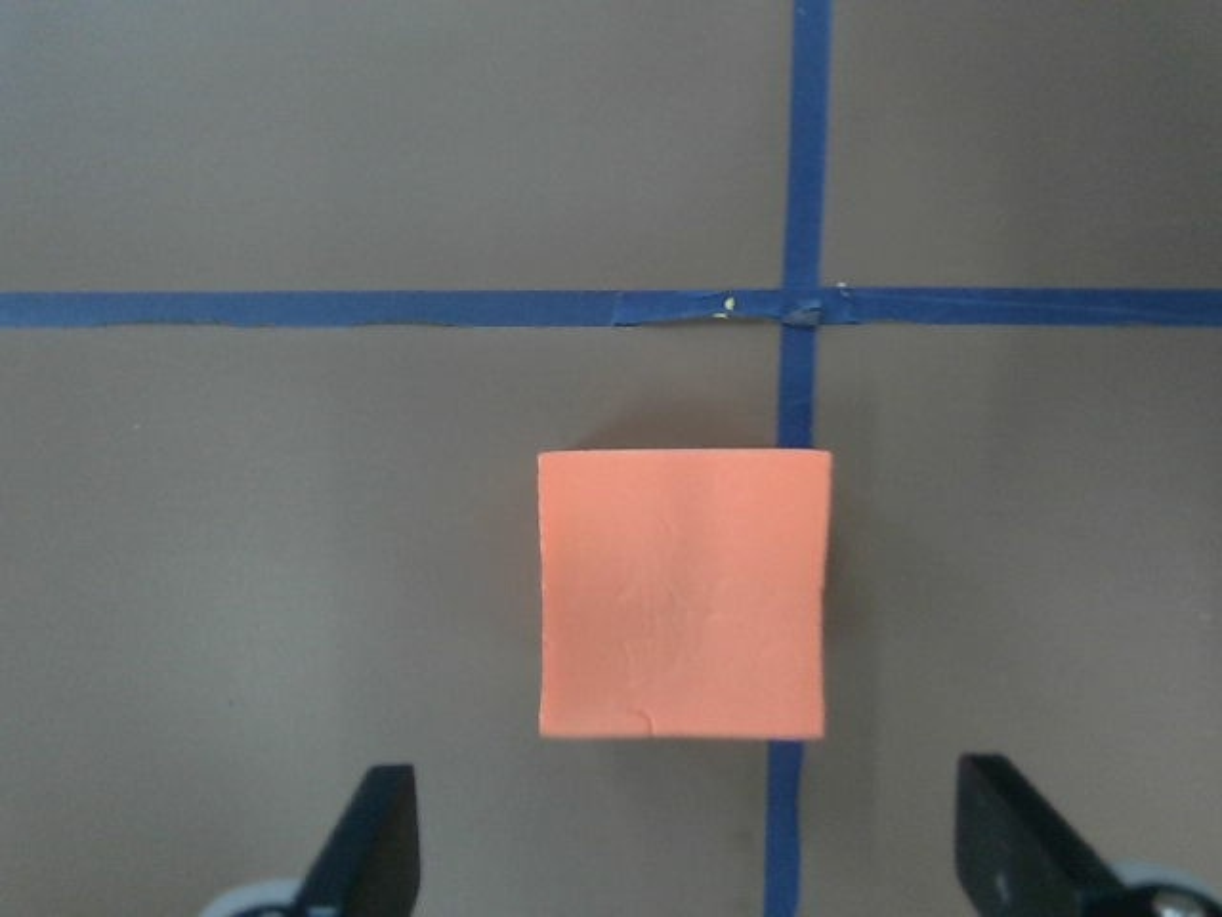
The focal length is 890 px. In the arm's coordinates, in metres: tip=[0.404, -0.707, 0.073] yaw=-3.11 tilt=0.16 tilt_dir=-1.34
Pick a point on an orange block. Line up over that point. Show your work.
Orange block: pixel (684, 554)
Where the gripper would land: (677, 747)
Error right in the picture ≈ 0.002 m
Error up in the picture ≈ 0.040 m
Picture right, in the arm's axes = (cos(yaw), sin(yaw)) = (cos(-3.11), sin(-3.11)) = (-1.000, -0.032)
Picture up, in the arm's axes = (-sin(yaw), cos(yaw)) = (0.032, -1.000)
Move = error right · picture right + error up · picture up = 0.002 · (-1.000, -0.032) + 0.040 · (0.032, -1.000) = (-0.001, -0.040) m
Target = tip + move = (0.404, -0.707) + (-0.001, -0.040) = (0.403, -0.747) m
Length of the move = √((-0.001)² + (-0.040)²) = 0.040 m
Lined up before moving (within 0.02 m)? 0.040 ≥ 0.02, so no
